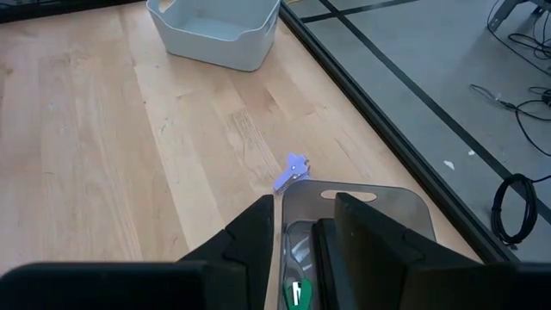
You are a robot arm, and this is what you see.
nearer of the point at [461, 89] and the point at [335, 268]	The point at [335, 268]
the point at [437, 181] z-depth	1ft
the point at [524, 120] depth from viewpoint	5ft
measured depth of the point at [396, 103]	5ft
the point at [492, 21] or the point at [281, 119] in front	The point at [281, 119]
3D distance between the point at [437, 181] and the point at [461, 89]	6ft
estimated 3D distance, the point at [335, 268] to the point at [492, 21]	9ft
